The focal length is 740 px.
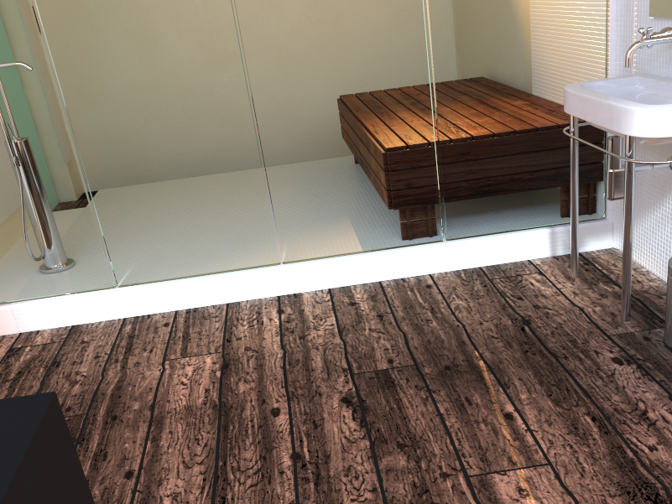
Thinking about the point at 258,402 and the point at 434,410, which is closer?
the point at 434,410

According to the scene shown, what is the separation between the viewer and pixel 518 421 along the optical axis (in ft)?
6.74

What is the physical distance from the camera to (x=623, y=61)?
283 cm

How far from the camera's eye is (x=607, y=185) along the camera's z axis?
2.47m

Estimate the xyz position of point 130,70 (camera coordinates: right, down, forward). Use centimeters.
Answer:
(-75, -66, 271)

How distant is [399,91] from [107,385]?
1510 millimetres

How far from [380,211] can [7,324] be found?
1585 mm

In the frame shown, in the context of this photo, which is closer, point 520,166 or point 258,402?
point 258,402

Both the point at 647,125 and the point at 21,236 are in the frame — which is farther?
the point at 21,236

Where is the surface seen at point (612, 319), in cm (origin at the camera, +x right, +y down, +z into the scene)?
(95, 23, 255)

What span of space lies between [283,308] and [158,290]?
0.52 metres

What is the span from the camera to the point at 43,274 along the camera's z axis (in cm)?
296

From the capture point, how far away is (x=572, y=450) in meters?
1.91

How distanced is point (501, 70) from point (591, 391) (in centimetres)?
131

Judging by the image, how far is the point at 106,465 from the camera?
2.08 metres

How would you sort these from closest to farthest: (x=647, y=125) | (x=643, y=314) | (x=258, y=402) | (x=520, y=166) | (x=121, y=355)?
(x=647, y=125), (x=258, y=402), (x=643, y=314), (x=121, y=355), (x=520, y=166)

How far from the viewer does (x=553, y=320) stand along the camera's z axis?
2.59 m

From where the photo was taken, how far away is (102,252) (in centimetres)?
295

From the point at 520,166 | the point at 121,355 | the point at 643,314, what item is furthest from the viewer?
the point at 520,166

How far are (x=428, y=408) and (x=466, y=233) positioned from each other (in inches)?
43.4

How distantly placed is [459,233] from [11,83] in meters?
1.81

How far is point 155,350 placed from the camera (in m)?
2.73

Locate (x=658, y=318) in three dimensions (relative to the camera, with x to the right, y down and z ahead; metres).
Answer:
(1.09, 0.22, 2.52)
